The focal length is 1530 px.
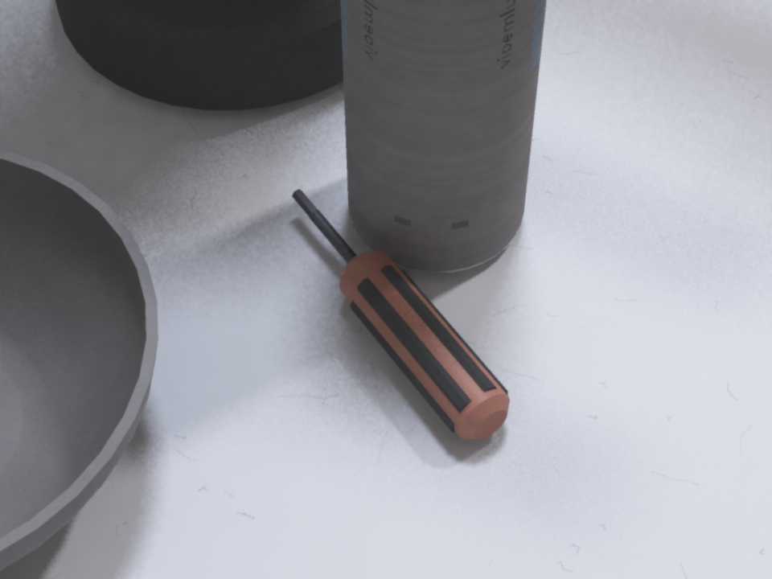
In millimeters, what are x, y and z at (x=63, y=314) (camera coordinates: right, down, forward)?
(-90, 7, 426)

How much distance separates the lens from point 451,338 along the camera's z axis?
16.30 inches

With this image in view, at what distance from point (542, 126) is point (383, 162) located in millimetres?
89

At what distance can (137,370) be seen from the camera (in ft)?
1.290

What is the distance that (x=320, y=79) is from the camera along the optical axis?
1.590 feet

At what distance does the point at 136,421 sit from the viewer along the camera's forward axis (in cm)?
37.2

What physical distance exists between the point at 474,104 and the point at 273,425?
104 millimetres

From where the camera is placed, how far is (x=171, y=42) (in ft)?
1.521

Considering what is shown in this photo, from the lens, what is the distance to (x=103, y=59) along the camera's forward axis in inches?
19.14

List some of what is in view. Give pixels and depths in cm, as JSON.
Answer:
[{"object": "screwdriver", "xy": [417, 338], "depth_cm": 41.5}]

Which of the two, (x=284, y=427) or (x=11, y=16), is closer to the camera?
(x=284, y=427)

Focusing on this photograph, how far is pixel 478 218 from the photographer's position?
42.8 centimetres

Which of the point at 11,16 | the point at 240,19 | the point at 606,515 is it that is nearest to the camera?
the point at 606,515

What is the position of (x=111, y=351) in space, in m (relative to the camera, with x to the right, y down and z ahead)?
(-0.074, 0.017, 0.411)

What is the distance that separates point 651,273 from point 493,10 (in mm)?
116

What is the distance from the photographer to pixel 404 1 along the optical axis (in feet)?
1.192

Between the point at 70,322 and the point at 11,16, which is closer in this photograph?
the point at 70,322

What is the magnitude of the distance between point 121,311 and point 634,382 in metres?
0.143
